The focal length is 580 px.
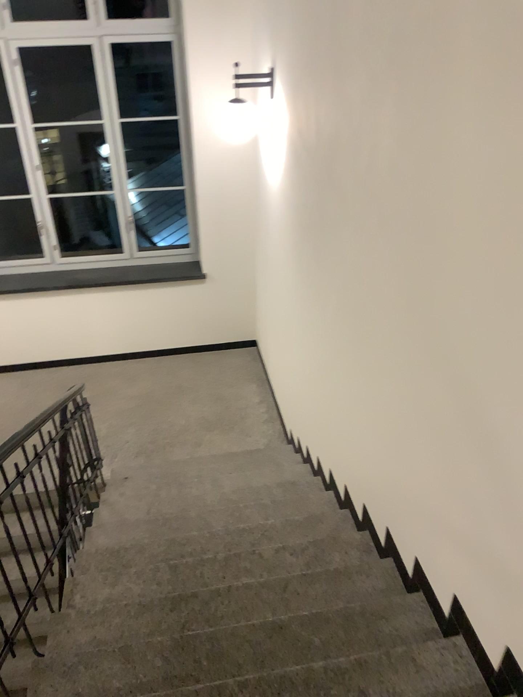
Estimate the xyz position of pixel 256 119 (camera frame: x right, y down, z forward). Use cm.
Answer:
(-3, -169, 443)

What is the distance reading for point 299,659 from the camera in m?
2.11

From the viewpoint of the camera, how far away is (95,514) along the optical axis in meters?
3.71

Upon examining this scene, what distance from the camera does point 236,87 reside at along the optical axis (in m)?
4.39

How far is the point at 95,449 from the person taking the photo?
3.74 meters

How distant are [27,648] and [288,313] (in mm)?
2819

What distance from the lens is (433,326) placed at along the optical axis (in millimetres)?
2061

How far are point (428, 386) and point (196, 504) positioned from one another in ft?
6.91

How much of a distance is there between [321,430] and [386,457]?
1.18 meters

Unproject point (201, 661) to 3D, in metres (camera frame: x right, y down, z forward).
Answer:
(-0.22, 1.19, 2.14)

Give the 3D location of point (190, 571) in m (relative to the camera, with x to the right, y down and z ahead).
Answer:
(-0.34, 1.12, 2.82)

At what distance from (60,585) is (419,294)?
2072 mm

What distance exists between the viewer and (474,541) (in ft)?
6.27

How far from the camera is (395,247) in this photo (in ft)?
7.65

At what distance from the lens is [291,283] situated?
169 inches

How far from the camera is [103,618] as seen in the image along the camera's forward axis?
247 centimetres

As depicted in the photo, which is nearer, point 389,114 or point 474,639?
point 474,639

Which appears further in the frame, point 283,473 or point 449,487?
point 283,473

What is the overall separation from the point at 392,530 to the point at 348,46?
2.21 metres

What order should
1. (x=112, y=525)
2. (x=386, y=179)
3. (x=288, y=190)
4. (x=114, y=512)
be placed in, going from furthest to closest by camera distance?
(x=288, y=190), (x=114, y=512), (x=112, y=525), (x=386, y=179)

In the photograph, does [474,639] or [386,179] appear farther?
[386,179]

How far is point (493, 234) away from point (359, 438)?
1.66 meters

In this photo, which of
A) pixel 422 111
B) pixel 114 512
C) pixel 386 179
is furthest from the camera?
pixel 114 512
